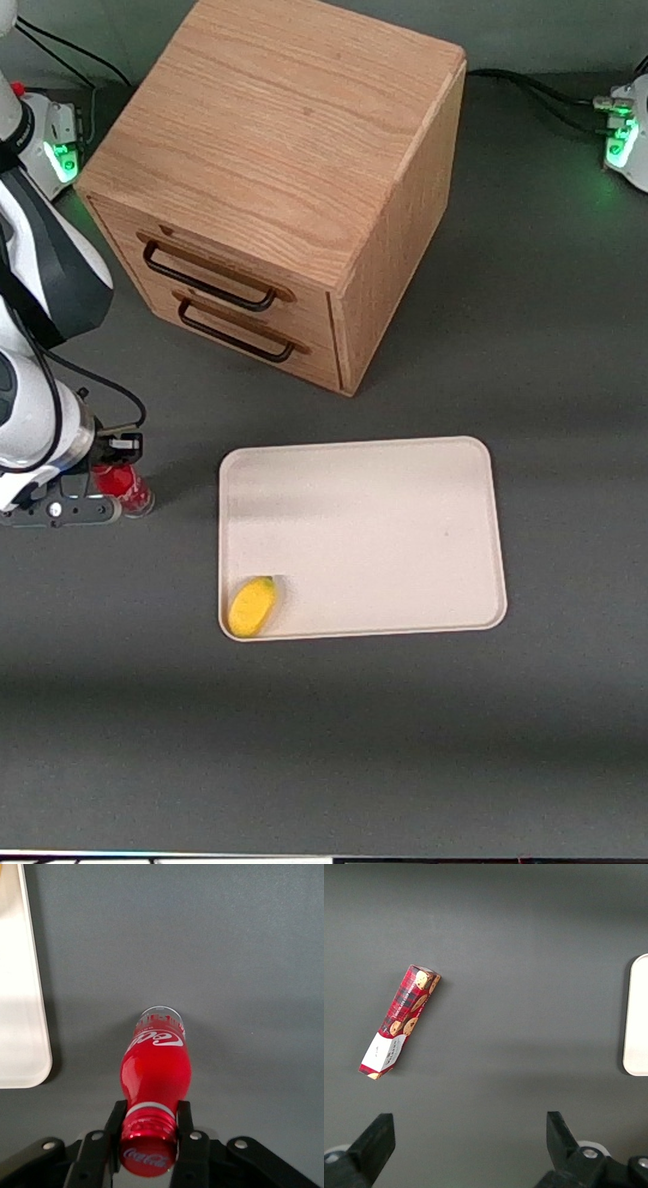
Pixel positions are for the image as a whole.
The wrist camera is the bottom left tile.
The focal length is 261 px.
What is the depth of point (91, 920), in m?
0.249
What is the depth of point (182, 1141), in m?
0.106
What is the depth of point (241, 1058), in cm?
29.2
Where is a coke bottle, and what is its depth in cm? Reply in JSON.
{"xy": [154, 1074], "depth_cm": 16.1}
